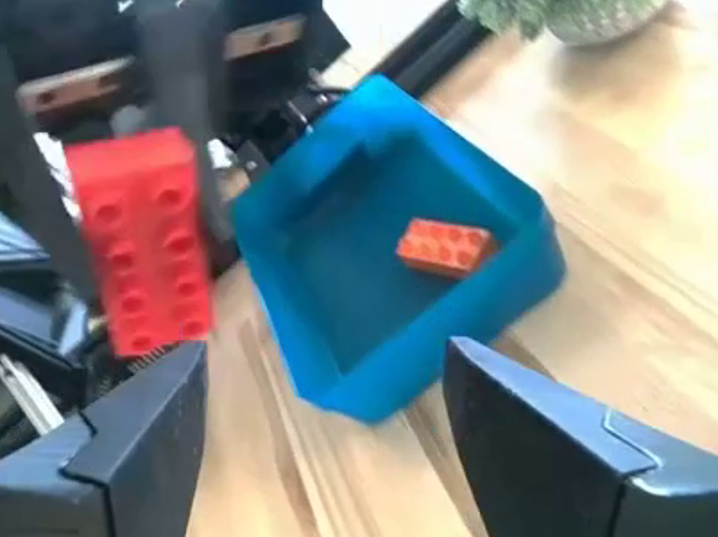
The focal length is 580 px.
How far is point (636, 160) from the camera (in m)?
0.373
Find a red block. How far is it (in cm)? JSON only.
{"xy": [131, 172], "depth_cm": 15.4}
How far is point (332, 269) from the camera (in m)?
0.507
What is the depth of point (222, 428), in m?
0.489
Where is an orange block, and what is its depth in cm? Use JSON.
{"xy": [446, 249], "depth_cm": 40.5}
